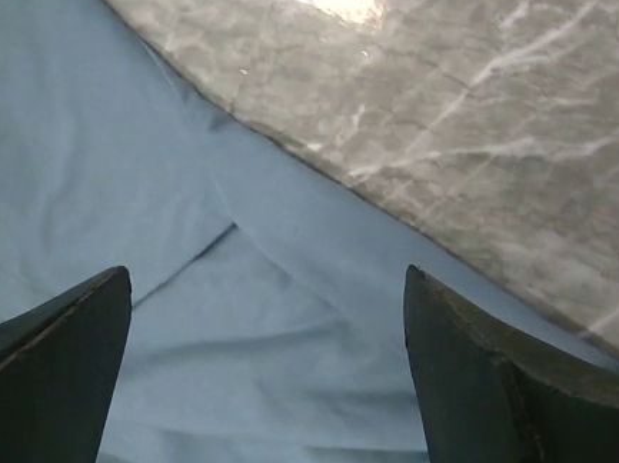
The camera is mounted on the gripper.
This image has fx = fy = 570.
Q1. The blue cloth near <10, 150> sits on which side of the fingers, left or right? Tell me briefly.
A1. To line up with the blue cloth near <10, 150>, the gripper must shift left.

Q2. If the gripper moves 0.2 metres in the direction it points, is it still short of the blue cloth near <10, 150>, or not?
A2. no

